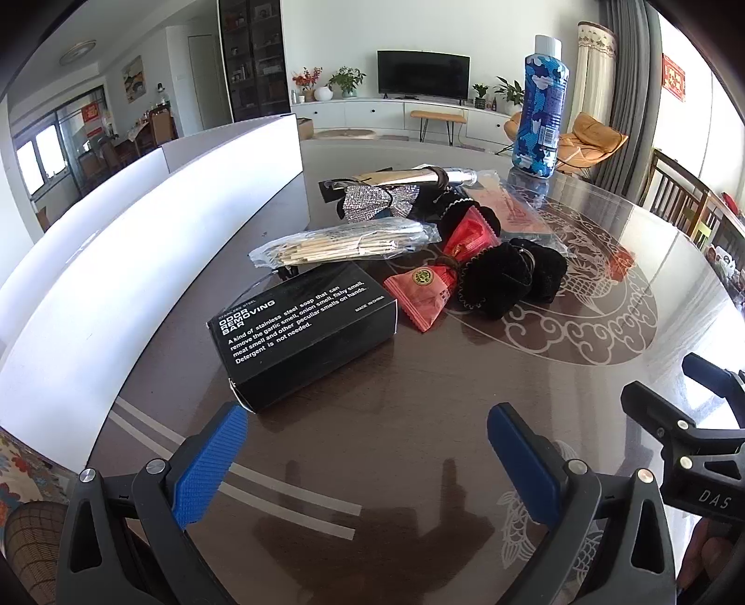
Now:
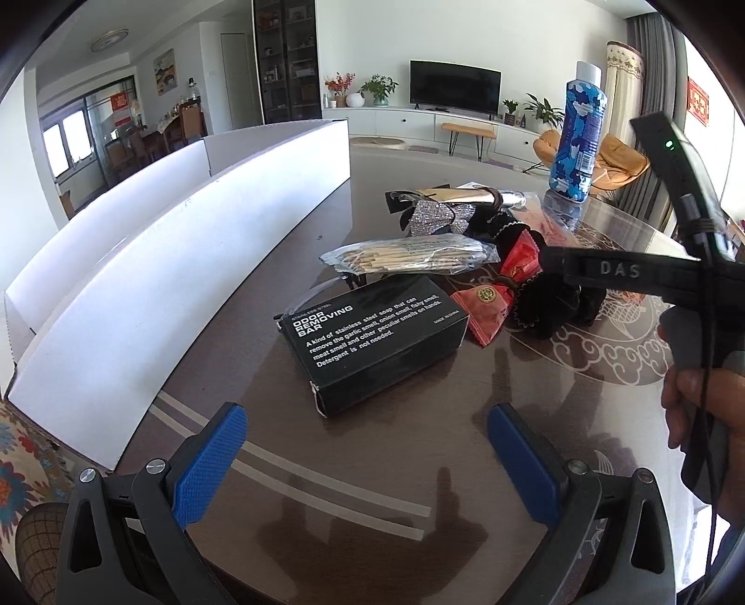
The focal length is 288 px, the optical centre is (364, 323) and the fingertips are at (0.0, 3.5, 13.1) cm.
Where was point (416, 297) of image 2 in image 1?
[340, 286]
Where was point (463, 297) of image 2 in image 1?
[398, 281]
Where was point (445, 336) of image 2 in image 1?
[370, 324]
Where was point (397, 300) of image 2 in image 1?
[321, 291]
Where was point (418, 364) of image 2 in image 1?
[346, 355]
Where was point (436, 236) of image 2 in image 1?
[374, 221]
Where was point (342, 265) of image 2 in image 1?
[263, 260]
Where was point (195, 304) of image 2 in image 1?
[142, 311]
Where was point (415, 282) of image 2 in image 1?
[343, 270]
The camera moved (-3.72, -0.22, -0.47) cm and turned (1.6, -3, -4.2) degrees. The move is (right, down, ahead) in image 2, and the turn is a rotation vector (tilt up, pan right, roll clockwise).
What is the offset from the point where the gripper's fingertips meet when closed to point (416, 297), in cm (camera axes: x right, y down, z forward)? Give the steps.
Match in image 1: (340, 286)
Lens distortion: small
Corrected for the turn = (340, 286) rotated by (-1.6, 3, 4.2) degrees = (358, 293)
Shift in x = 358 - 416 = -58 px
Pixels from centre = 358 - 364 = -6 px
Depth = (focal length * move right - pixels from centre * move ahead) / shift = (288 * (-3.72) - (-6) * (-0.47)) / (-58) = (-1071.36 - 2.82) / (-58) = -1074.18 / (-58) = 18.5 cm
Right of the camera = (x - centre x) * depth / focal length = (416 - 364) * 18.5 / 288 = 3.3 cm
Down from the camera = (y - centre y) * depth / focal length = (297 - 323) * 18.5 / 288 = -1.7 cm
From the fingertips = (right, down, depth) - fingertips = (3.3, -1.7, 18.5) - (0.0, 3.5, 13.1) = (3.3, -5.2, 5.4) cm
Between the fingers? no
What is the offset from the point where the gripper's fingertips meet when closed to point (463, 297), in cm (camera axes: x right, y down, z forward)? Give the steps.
Match in image 1: (398, 281)
Lens distortion: too large to triangulate
Estimated depth ~ 20.5 cm
Right of the camera ~ 7.4 cm
Down from the camera ~ -2.0 cm
From the fingertips = (right, down, depth) - fingertips = (7.4, -2.0, 20.5) - (0.0, 3.5, 13.1) = (7.4, -5.5, 7.4) cm
Between the fingers? no
